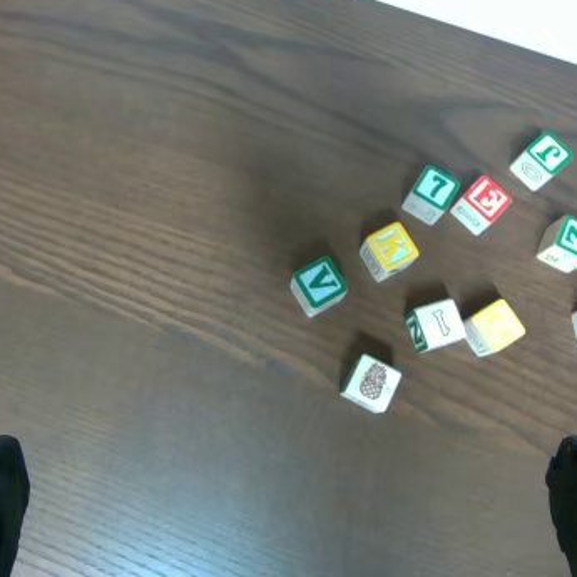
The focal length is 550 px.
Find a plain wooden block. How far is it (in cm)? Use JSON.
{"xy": [373, 378], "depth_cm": 37.3}
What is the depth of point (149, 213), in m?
0.43
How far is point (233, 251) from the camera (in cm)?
42.4
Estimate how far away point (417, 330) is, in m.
0.40
